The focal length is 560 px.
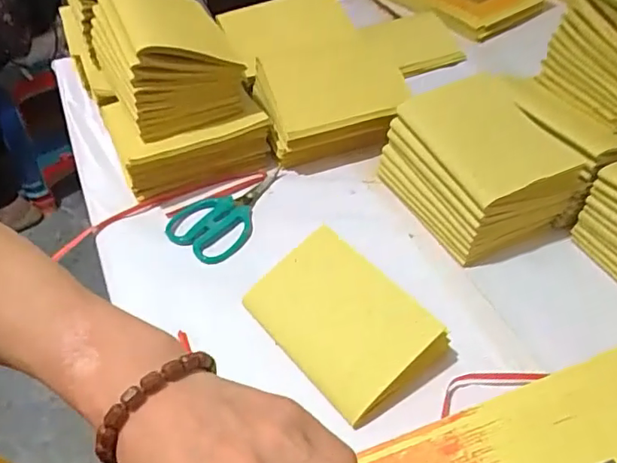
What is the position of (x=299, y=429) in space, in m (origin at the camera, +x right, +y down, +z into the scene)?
(-0.003, 0.080, 0.223)

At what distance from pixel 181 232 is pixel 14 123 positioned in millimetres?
1305

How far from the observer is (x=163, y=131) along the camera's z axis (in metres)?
0.608

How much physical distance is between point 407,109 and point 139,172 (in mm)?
303

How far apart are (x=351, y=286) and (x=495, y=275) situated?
0.156 meters

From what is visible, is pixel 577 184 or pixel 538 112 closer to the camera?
pixel 577 184

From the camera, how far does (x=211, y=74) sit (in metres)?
0.586

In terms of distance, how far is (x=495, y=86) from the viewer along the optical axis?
1.986 feet

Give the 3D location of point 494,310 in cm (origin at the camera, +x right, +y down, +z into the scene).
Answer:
(18.5, 7.8, 55.3)

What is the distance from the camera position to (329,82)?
75.7cm

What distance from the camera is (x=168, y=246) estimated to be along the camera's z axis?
603mm

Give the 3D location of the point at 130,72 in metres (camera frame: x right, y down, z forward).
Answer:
(-0.176, -0.158, 0.551)

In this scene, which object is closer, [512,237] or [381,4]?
[512,237]

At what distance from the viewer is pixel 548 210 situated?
0.556 m

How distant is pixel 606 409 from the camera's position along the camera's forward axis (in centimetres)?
27.8

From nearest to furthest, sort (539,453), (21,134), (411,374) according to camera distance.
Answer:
(539,453)
(411,374)
(21,134)

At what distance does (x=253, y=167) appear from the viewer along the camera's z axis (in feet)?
2.224

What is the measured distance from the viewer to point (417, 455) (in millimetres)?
263

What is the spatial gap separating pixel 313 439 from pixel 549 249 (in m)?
0.429

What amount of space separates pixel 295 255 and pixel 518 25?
24.47 inches

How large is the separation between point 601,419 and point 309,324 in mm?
267

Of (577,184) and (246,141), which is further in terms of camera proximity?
(246,141)

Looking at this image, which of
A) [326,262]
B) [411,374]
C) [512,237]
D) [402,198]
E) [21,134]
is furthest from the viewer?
[21,134]
